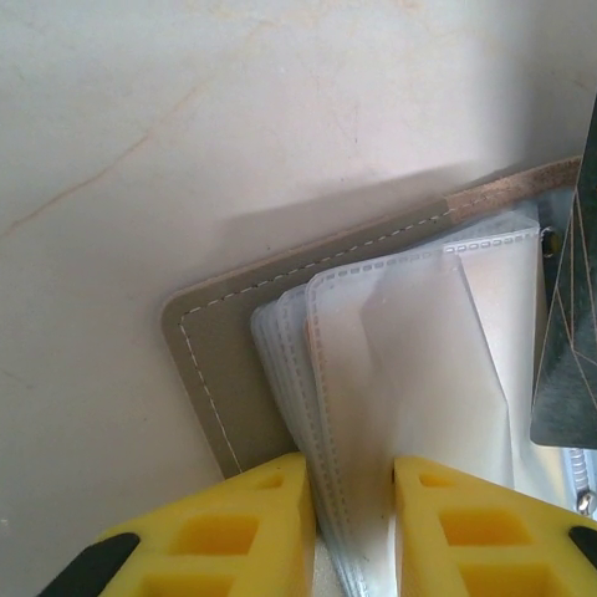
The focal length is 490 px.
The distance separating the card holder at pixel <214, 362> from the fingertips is 3 cm.
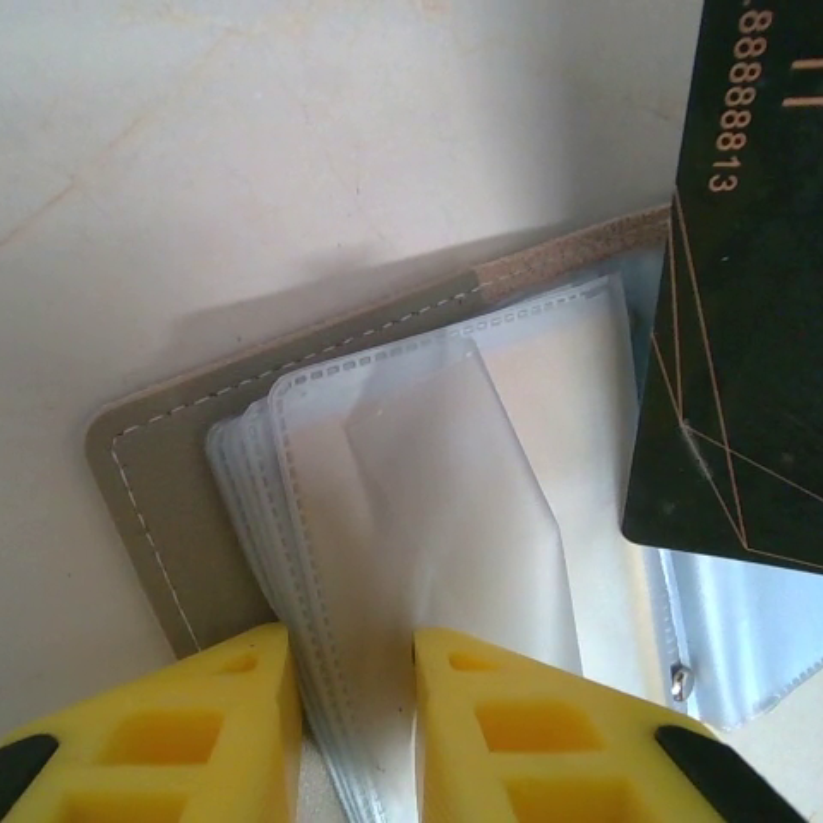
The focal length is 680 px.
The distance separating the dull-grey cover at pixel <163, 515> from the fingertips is 3 cm.
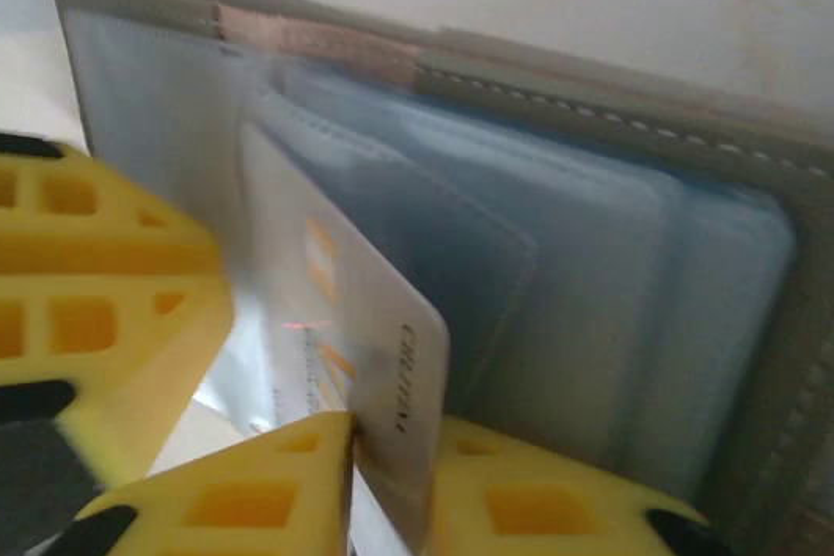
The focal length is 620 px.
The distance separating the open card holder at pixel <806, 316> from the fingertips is 6 cm.
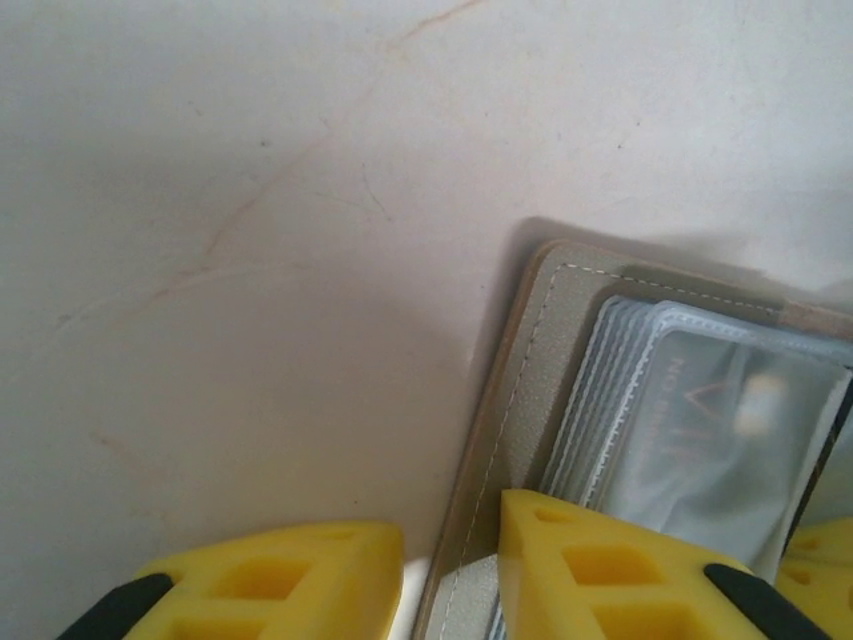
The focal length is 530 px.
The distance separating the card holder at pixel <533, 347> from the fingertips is 4 cm.
